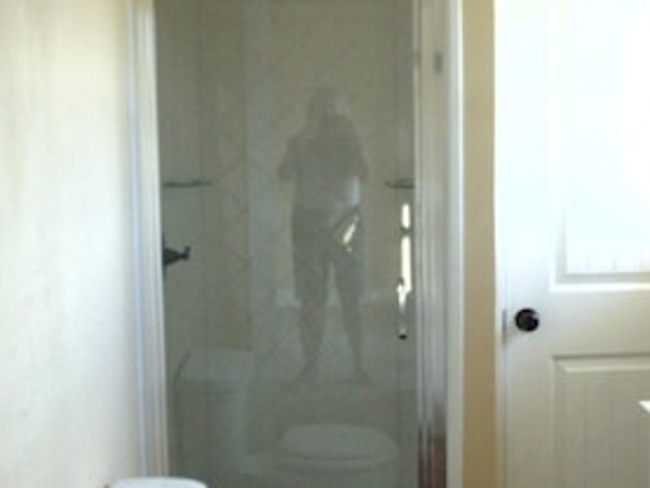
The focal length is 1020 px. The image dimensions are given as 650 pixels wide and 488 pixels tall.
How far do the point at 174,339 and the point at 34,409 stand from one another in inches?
48.1

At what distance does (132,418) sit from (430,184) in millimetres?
1007

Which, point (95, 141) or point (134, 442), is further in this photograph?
point (134, 442)

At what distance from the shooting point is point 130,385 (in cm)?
261

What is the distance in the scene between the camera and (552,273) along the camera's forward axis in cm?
280

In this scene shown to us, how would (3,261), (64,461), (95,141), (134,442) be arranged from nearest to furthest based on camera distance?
(3,261) → (64,461) → (95,141) → (134,442)

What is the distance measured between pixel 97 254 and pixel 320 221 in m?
0.91

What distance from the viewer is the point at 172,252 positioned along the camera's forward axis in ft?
9.54

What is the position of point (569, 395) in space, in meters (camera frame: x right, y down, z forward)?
(0.69, 0.43, 2.82)

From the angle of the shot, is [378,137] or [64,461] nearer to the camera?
[64,461]

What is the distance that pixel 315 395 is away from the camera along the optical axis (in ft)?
10.1

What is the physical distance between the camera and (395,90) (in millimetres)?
2950

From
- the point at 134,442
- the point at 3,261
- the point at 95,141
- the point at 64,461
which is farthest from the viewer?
the point at 134,442

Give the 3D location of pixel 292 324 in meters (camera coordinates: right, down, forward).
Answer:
(-0.09, 0.24, 3.06)

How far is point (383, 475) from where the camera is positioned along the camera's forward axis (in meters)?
3.10

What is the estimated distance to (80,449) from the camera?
2.05m

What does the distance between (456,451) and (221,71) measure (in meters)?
1.28

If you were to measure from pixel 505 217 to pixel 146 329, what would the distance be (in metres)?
1.01

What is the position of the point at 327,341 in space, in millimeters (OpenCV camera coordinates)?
(12, 291, 3061)

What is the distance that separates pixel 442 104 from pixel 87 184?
3.28 ft

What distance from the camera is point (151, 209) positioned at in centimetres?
276

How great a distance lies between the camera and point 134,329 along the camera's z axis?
268cm
